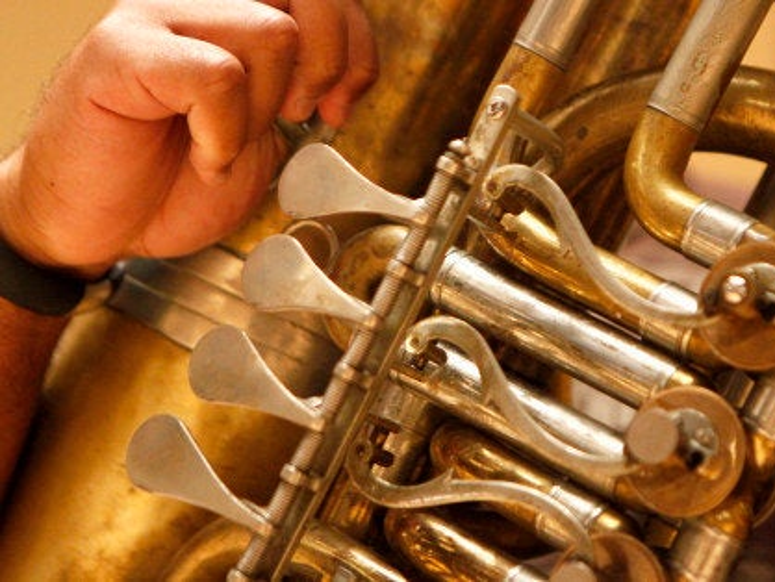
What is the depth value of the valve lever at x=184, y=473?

I'd say 881 mm.

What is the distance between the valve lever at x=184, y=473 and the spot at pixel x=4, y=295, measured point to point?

My estimate is 191 mm.

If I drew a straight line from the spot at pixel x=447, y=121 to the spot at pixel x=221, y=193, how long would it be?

Somewhere around 112 mm.

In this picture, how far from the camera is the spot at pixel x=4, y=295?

The spot at pixel x=4, y=295 sits about 1018 mm away.

